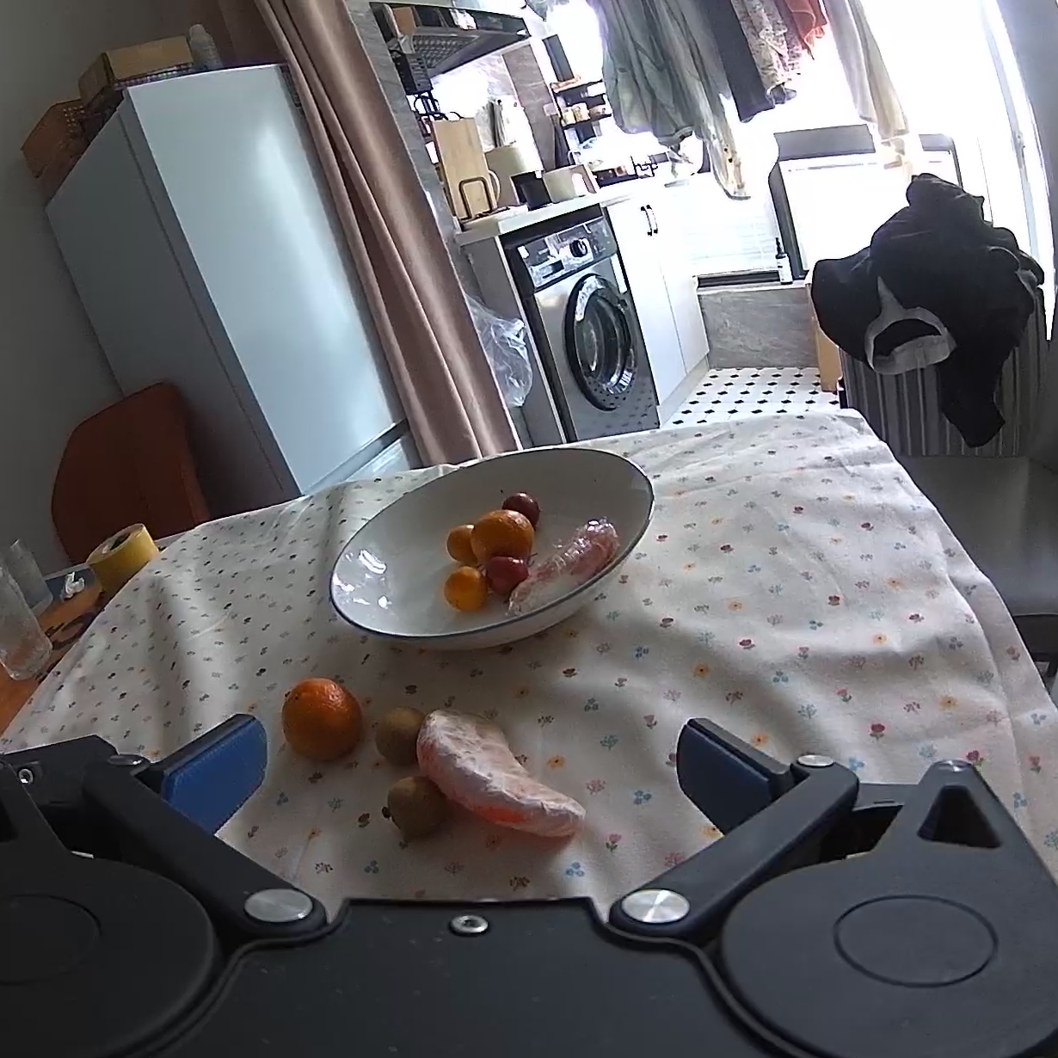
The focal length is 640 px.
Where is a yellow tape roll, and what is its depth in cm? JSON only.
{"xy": [117, 556], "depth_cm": 60.7}
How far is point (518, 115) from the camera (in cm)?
219.5
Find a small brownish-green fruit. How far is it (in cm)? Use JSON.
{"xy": [418, 805], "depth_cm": 24.6}
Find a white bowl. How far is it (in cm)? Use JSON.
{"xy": [390, 572], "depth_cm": 42.0}
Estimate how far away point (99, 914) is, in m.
0.05
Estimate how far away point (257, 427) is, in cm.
108.8
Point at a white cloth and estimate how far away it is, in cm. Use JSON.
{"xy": [796, 599], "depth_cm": 29.0}
